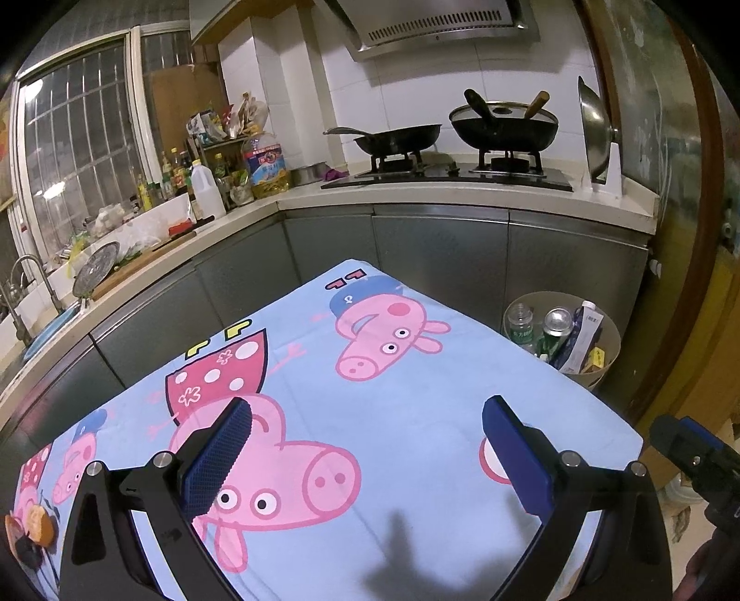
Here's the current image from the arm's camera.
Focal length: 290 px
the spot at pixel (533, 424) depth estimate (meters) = 0.246
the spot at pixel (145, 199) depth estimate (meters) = 0.927
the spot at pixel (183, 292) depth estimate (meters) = 0.710
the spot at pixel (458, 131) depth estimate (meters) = 0.638
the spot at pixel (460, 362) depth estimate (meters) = 0.330
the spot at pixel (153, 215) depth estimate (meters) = 0.923
